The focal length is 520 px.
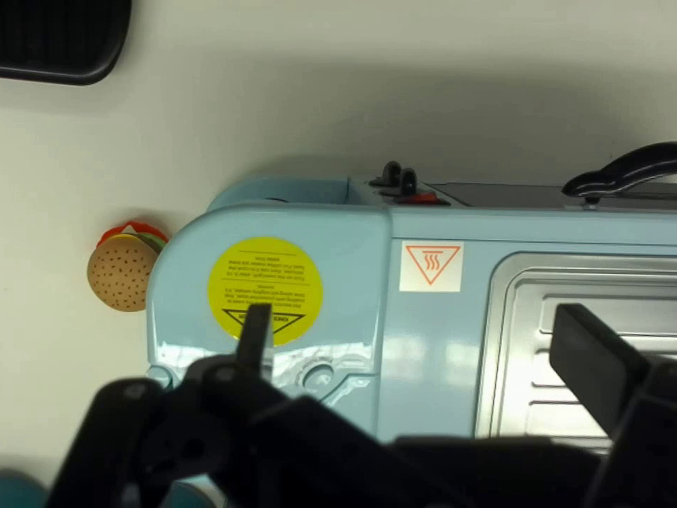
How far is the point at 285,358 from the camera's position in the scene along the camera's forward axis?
0.978ft

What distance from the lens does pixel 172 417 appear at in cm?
10.8

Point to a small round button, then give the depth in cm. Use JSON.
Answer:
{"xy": [318, 379], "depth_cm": 30.3}

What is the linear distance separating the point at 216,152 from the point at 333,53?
0.445 feet

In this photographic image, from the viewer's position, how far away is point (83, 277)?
0.489 meters

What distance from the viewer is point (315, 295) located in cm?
29.1

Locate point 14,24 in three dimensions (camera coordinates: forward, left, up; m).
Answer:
(0.419, 0.271, 0.192)

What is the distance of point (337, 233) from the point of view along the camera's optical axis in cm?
28.5

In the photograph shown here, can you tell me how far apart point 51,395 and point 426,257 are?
1.427 feet

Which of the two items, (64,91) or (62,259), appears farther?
(62,259)

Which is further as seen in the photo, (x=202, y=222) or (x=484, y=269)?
(x=484, y=269)

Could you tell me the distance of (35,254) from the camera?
0.480m

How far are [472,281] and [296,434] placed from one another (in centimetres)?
23.0

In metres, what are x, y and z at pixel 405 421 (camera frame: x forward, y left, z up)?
(0.321, -0.041, -0.103)

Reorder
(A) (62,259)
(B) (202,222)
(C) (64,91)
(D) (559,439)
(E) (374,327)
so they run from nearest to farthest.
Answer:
(B) (202,222), (E) (374,327), (D) (559,439), (C) (64,91), (A) (62,259)

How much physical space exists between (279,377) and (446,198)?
0.154m

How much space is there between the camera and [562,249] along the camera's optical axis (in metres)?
0.303

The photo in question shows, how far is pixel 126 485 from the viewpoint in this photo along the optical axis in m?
0.083
